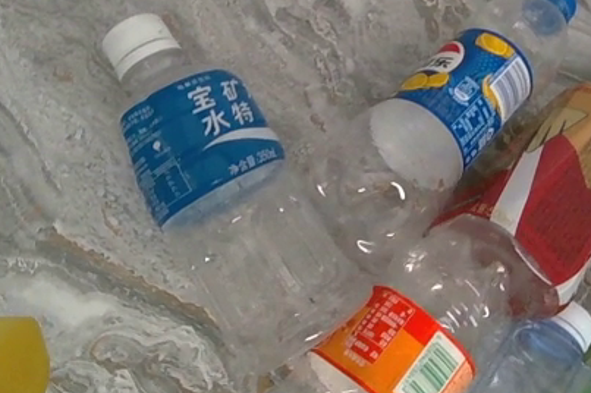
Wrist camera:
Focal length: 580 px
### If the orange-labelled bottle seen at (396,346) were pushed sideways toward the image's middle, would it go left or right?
Left.

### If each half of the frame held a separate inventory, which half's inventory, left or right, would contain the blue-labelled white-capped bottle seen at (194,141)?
Left.

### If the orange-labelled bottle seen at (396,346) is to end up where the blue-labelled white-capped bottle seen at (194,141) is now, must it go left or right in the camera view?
Left.

